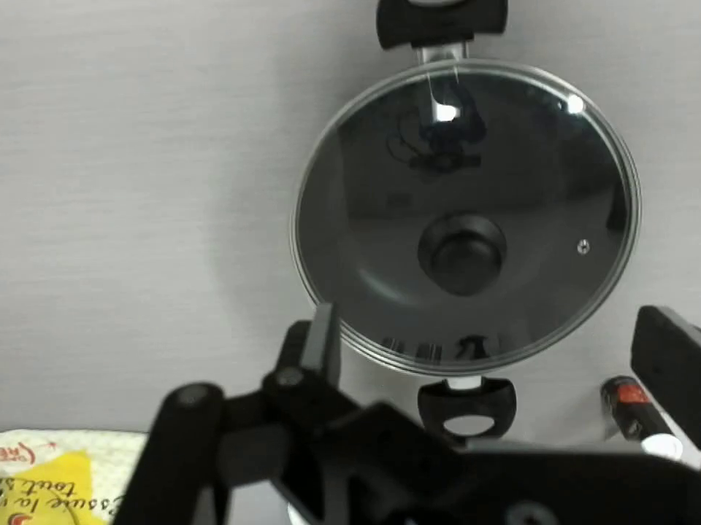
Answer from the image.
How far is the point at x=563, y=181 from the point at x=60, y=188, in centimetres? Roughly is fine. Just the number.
45
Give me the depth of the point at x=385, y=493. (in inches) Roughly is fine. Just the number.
3
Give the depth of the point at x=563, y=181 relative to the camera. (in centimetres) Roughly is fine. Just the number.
37
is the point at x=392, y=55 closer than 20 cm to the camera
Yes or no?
no
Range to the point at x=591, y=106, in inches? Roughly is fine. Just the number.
13
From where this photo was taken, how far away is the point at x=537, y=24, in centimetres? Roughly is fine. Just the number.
42
